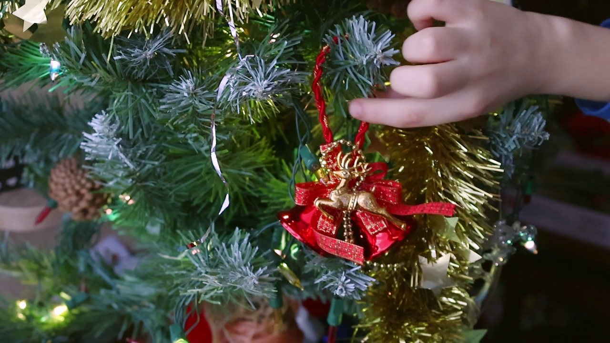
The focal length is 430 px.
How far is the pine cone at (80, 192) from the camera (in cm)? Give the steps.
Opposite edges: (56, 164), (98, 216)
Real size ≈ 9.6 cm
Apparent size = √((98 - 56)² + (216 - 164)²) = 67 px
Depth = focal length · real size / apparent size = 430 · 9.6 / 67 = 61.6 cm
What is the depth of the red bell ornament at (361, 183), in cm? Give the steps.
Opposite edges: (322, 46), (453, 214)
Real size ≈ 18.2 cm
Apparent size = √((453 - 322)² + (214 - 46)²) = 213 px
Depth = focal length · real size / apparent size = 430 · 18.2 / 213 = 36.7 cm
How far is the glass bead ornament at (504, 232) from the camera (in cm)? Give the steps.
Opposite edges: (504, 220), (504, 247)
Real size ≈ 2.9 cm
Apparent size = 247 - 220 = 27 px
Depth = focal length · real size / apparent size = 430 · 2.9 / 27 = 46.2 cm
